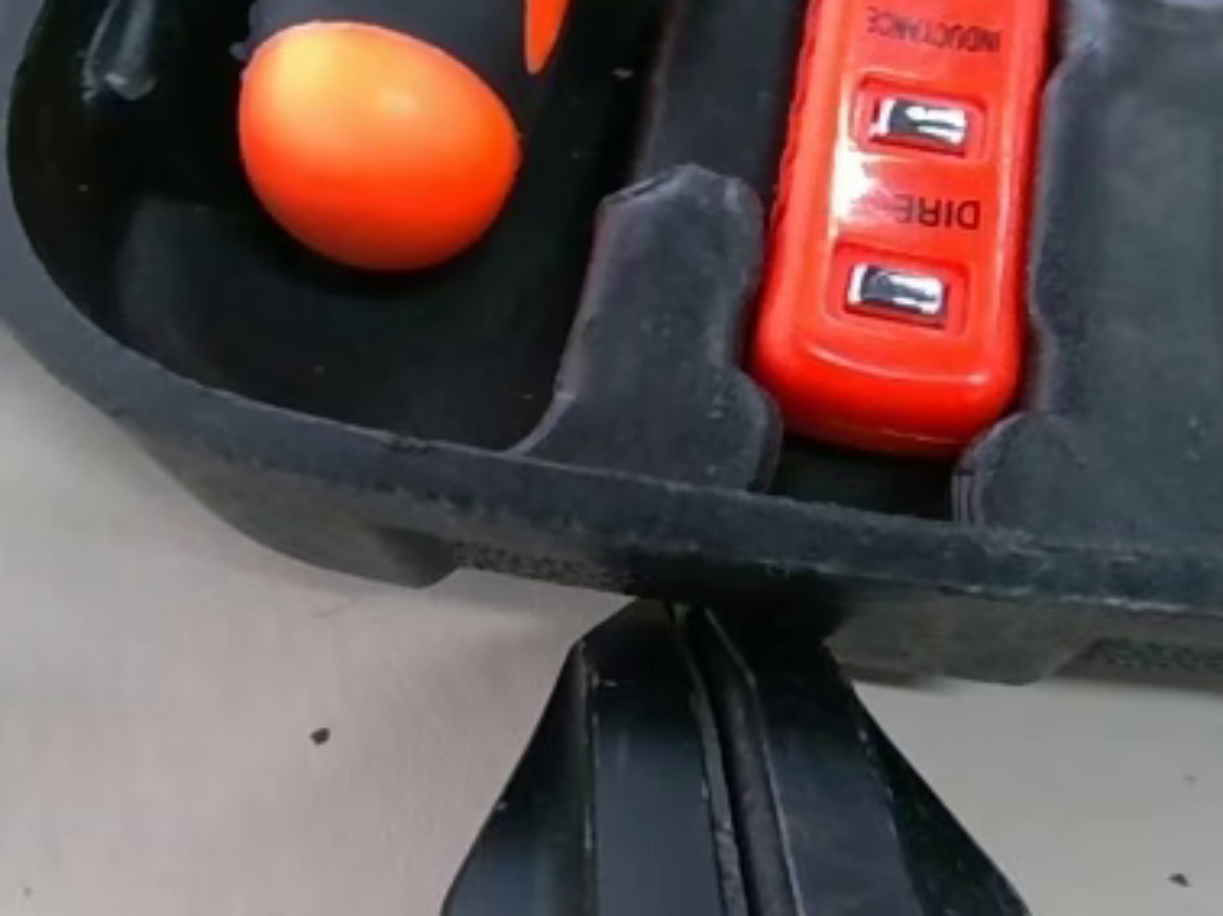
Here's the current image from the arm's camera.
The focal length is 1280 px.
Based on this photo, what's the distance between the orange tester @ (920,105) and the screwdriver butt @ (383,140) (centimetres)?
3.9 centimetres
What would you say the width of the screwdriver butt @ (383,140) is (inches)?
0.8 inches
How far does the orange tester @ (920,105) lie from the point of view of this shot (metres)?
0.092 metres
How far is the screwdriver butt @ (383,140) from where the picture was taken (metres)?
0.093 metres
